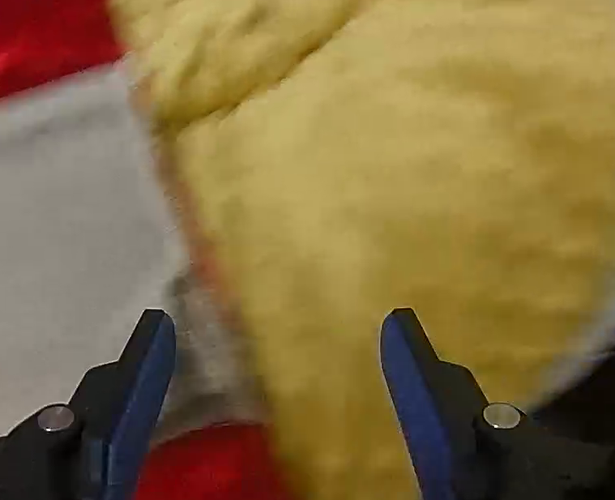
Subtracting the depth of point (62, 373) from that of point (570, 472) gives -8 cm.
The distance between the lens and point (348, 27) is 23 cm.
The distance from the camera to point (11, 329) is 16 cm.
